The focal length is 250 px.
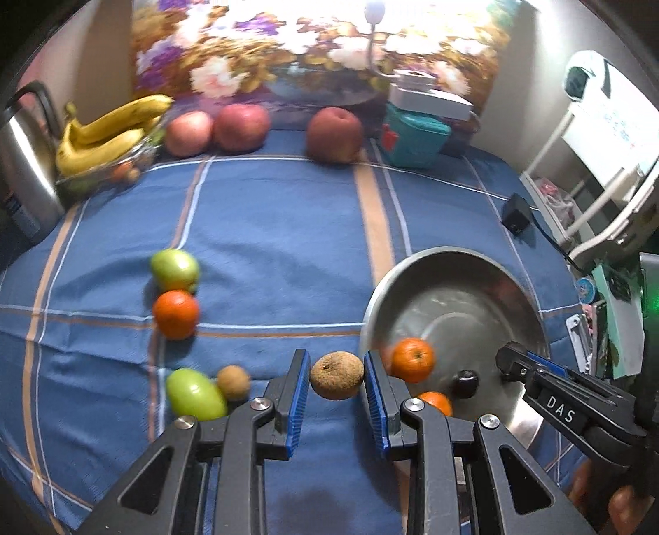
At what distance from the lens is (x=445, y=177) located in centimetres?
34.4

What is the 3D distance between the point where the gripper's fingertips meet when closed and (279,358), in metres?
0.076

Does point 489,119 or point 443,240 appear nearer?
point 443,240

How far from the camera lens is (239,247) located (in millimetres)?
226

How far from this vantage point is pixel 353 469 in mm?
161

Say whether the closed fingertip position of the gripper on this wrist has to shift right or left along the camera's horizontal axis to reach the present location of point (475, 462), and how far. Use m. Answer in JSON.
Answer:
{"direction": "right", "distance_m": 0.044}

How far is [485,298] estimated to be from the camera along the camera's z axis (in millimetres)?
250

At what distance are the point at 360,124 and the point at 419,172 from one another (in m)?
0.118

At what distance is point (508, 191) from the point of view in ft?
1.265

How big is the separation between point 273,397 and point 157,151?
364 mm

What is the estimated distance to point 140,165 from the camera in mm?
237

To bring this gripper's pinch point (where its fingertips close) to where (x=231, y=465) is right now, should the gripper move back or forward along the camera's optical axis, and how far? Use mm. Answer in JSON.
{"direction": "back", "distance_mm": 81}

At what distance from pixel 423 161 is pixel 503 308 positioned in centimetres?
23.5

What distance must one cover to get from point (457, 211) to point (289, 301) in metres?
0.259

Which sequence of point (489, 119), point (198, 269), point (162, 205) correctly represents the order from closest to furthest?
point (198, 269), point (162, 205), point (489, 119)

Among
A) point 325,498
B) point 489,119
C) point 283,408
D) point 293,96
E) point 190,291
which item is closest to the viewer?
point 283,408

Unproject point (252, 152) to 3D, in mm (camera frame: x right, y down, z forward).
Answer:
(-109, -184, 292)

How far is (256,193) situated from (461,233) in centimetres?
25.2

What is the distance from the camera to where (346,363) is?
0.108 meters

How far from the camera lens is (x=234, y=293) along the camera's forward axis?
207 millimetres

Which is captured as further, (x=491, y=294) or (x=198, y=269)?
(x=491, y=294)

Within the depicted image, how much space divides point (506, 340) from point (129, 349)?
0.384m

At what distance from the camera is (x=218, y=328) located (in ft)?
0.630

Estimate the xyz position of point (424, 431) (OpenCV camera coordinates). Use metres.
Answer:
(0.027, 0.043, 0.064)

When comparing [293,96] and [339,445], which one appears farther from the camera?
[293,96]

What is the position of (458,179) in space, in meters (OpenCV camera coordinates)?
(0.205, -0.181, 0.351)

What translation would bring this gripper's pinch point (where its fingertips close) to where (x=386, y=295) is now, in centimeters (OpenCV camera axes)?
(4.2, -3.0, 6.7)
